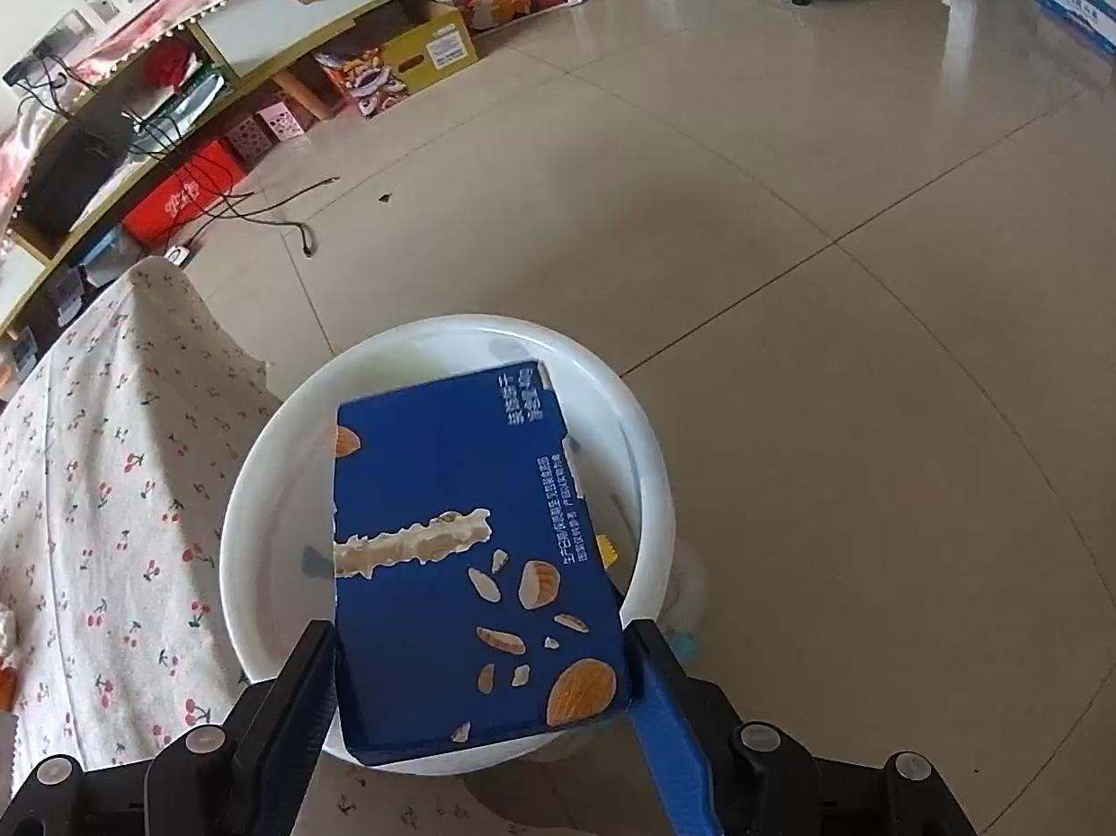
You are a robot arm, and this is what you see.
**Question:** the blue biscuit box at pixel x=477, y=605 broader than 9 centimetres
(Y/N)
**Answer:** N

